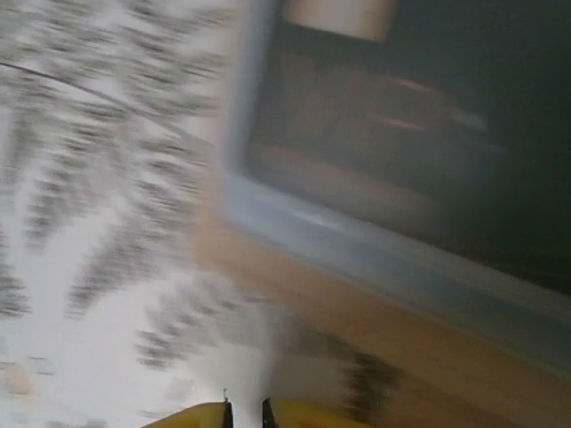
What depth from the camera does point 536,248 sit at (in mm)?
72

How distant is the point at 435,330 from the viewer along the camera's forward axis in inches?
3.16

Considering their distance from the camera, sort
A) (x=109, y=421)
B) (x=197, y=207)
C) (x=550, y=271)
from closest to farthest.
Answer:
(x=550, y=271), (x=197, y=207), (x=109, y=421)

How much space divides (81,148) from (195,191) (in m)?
0.029

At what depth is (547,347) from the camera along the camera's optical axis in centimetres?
7.4

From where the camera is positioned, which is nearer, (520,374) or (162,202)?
(520,374)

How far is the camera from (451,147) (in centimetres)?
7.4

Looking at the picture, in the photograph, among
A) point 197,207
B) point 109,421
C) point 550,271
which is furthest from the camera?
point 109,421

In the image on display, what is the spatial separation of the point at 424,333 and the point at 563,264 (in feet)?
0.070

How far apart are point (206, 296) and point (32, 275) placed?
50 millimetres

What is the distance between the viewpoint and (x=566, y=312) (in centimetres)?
7.2

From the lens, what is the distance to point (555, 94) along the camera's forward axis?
6.8cm

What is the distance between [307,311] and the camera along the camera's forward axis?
0.293 feet

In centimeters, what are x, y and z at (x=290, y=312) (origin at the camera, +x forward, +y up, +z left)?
(9.1, -1.7, -0.1)

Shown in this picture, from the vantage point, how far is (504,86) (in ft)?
0.229

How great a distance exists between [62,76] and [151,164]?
28mm

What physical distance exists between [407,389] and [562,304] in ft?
0.086

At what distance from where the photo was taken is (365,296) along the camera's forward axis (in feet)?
0.276

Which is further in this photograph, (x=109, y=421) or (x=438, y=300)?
(x=109, y=421)

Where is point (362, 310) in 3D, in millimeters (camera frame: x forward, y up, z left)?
(85, -15, -12)

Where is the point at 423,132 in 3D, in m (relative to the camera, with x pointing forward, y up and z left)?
(0.075, 0.011, -0.019)

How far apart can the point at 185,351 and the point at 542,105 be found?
0.075 meters

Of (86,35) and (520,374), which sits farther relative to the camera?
(86,35)
